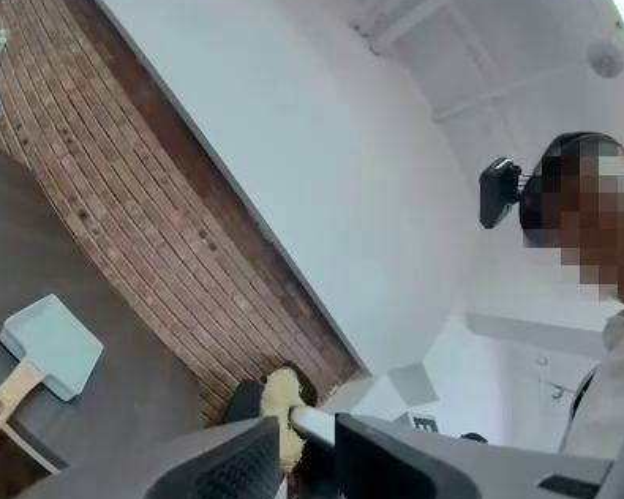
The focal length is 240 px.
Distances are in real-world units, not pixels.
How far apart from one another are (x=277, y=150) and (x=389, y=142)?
741mm

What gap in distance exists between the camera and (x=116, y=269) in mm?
795

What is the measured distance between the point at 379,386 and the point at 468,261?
1268 mm

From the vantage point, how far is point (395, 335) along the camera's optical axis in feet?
4.255

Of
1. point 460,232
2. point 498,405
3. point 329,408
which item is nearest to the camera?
point 329,408

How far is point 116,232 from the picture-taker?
813 millimetres

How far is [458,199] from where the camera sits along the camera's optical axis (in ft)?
5.772

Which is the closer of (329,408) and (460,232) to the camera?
(329,408)

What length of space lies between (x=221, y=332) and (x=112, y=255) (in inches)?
22.43

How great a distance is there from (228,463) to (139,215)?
1.080m

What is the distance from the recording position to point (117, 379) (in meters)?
0.387

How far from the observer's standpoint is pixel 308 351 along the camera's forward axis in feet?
3.852

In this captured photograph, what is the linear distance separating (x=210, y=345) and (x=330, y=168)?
1.004 meters

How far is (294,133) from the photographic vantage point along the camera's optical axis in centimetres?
109.9

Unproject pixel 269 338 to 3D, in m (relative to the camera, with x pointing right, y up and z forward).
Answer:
(-0.207, -0.427, 1.079)

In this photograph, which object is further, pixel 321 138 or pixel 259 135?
pixel 321 138

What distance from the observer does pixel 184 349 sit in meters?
0.880

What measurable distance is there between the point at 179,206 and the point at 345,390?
129.5cm

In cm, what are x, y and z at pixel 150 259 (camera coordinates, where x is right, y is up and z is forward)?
(-65.9, -1.8, 87.1)

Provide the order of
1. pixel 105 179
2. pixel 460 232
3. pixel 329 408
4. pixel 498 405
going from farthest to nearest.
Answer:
pixel 498 405
pixel 460 232
pixel 329 408
pixel 105 179

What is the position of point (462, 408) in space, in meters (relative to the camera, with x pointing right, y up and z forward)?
(1.293, -1.262, 1.523)

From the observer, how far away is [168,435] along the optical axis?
381 millimetres
